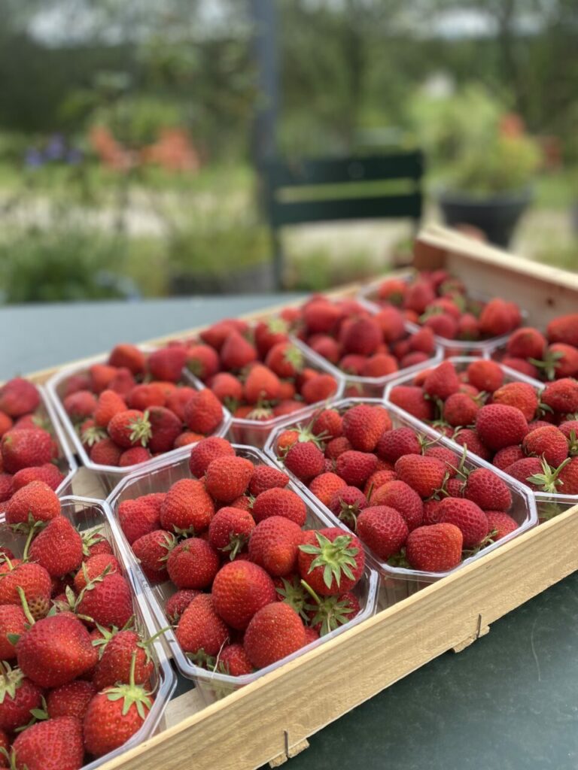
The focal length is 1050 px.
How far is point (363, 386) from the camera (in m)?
0.77
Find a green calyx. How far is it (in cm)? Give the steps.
Position in the image: (332, 557)
Edge pixels: (299, 545), (354, 577)
Apparent span = sqrt((354 - 299)^2 + (577 - 545)^2) = 64 px
True span: about 3.2 cm
Distance = focal length * true span / apparent span = 1050 * 3.2 / 64 = 52.5 cm
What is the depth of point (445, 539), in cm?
55.1
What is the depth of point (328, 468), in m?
0.64
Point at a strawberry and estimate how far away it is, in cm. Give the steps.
Position in the image: (115, 716)
Edge pixels: (87, 750), (139, 686)
Apparent span = sqrt((139 - 87)^2 + (750 - 686)^2) = 82 px
True span: about 3.9 cm
Distance = focal length * true span / apparent span = 1050 * 3.9 / 82 = 49.9 cm
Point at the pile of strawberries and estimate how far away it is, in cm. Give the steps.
Position in the image: (396, 488)
Edge pixels: (283, 430), (498, 539)
Apparent span = sqrt((498 - 283)^2 + (539 - 430)^2) = 241 px
True span: about 13.7 cm
Distance = focal length * true span / apparent span = 1050 * 13.7 / 241 = 59.7 cm
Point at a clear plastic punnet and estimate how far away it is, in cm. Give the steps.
Position in the image: (471, 462)
Edge pixels: (269, 438), (515, 537)
Apparent span = sqrt((515 - 269)^2 + (537 - 438)^2) = 265 px
True span: about 15.0 cm
Distance = focal length * true span / apparent span = 1050 * 15.0 / 265 = 59.4 cm
